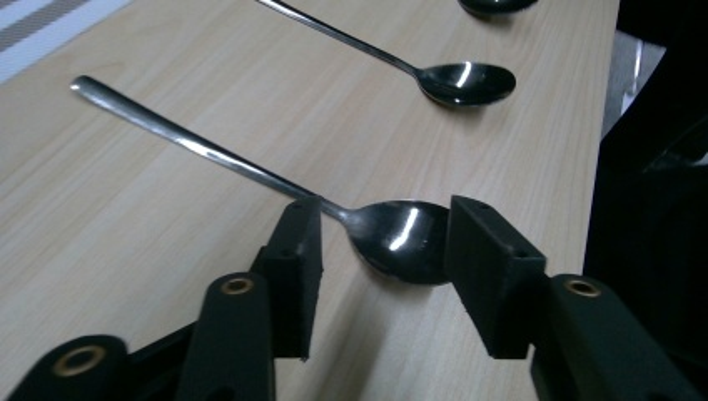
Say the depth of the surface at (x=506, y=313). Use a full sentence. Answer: The surface at (x=506, y=313) sits 74 mm from the camera.
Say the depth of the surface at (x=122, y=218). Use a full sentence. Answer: The surface at (x=122, y=218) sits 138 mm from the camera.
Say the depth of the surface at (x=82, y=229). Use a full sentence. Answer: The surface at (x=82, y=229) sits 134 mm from the camera.
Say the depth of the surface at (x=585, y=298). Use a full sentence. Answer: The surface at (x=585, y=298) sits 63 mm from the camera.
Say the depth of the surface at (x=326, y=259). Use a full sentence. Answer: The surface at (x=326, y=259) sits 146 mm from the camera.
